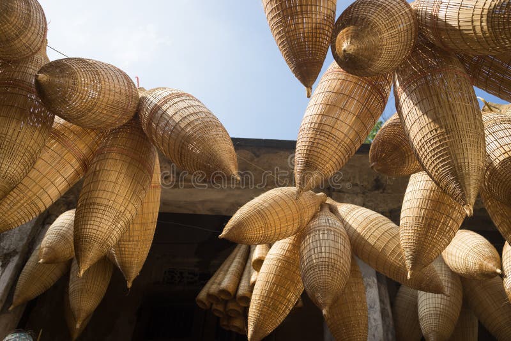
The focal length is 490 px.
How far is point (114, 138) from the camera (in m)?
1.682
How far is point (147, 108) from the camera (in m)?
1.638
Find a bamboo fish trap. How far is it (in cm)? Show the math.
Pixel: (442, 120)
Edges: (419, 37), (471, 214)
Size in pixels = sqrt((471 - 419)^2 + (214 - 37)^2) = 184 px
Physical size: about 50.0 cm
Depth = focal length * physical size / size in pixels = 490 * 50.0 / 184 = 133.2 cm
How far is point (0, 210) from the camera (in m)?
1.534
